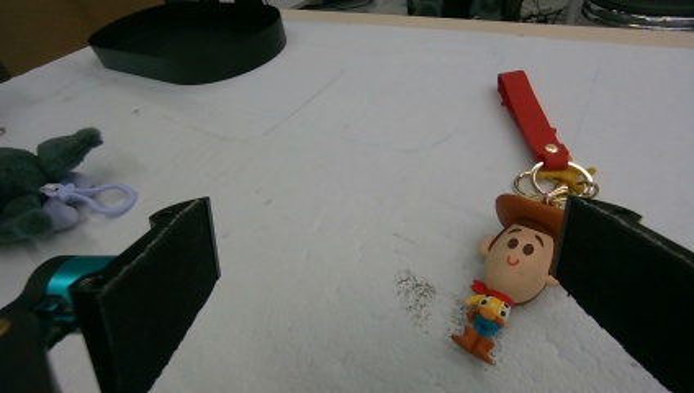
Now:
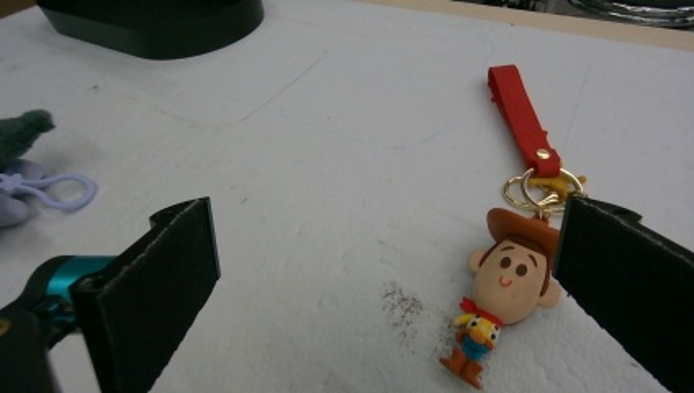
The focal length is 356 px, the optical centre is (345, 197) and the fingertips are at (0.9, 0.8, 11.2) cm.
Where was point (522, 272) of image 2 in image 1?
[529, 251]
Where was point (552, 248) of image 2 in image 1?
[558, 230]
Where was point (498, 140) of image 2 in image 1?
[509, 139]
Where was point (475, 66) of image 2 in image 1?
[485, 74]
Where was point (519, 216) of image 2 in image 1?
[526, 200]
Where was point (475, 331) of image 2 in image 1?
[485, 309]
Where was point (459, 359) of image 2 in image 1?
[470, 336]
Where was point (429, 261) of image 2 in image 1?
[442, 250]
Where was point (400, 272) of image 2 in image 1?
[414, 261]
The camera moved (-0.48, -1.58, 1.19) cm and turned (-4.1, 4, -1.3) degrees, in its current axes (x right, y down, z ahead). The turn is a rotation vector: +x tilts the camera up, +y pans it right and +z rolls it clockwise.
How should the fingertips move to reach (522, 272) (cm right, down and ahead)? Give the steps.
Match in image 1: (529, 251)
Lens distortion: small
Corrected for the turn = (529, 251) rotated by (4.1, -4, 1.3) degrees = (496, 228)
Shift in y = 228 − 272 = -44 px
Pixels from centre = 228 − 197 = 31 px
Depth = (focal length × move down − pixels from centre × move ahead) / shift = (356 × (-1.58) − 31 × 1.19) / (-44) = (-562.48 − 36.89) / (-44) = -599.37 / (-44) = 13.6 cm
Right of the camera = (x − centre x) × depth / focal length = (522 − 345) × 13.6 / 356 = 6.8 cm
Down from the camera = (y − centre y) × depth / focal length = (272 − 197) × 13.6 / 356 = 2.9 cm
From the fingertips = (right, down, depth) − fingertips = (6.8, 2.9, 13.6) − (0.9, 0.8, 11.2) = (5.9, 2.1, 2.4) cm
Between the fingers? no
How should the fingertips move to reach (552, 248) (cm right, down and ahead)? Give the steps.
Match in image 1: (558, 230)
Lens distortion: small
Corrected for the turn = (558, 230) rotated by (4.1, -4, 1.3) degrees = (524, 208)
Shift in y = 208 − 248 = -40 px
Pixels from centre = 208 − 197 = 11 px
Depth = (focal length × move down − pixels from centre × move ahead) / shift = (356 × (-1.58) − 11 × 1.19) / (-40) = (-562.48 − 13.09) / (-40) = -575.57 / (-40) = 14.4 cm
Right of the camera = (x − centre x) × depth / focal length = (552 − 345) × 14.4 / 356 = 8.4 cm
Down from the camera = (y − centre y) × depth / focal length = (248 − 197) × 14.4 / 356 = 2.1 cm
From the fingertips = (right, down, depth) − fingertips = (8.4, 2.1, 14.4) − (0.9, 0.8, 11.2) = (7.5, 1.3, 3.2) cm
Between the fingers? no
